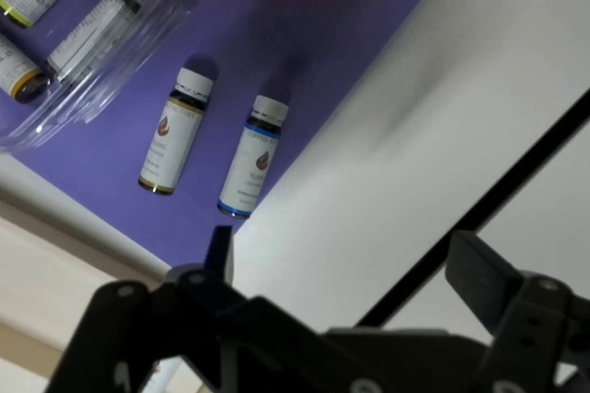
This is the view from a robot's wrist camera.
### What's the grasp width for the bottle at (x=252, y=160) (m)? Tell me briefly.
0.022 m, roughly.

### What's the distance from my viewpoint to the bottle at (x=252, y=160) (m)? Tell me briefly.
Somewhere near 0.248 m.

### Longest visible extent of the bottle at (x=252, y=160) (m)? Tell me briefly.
close to 0.077 m

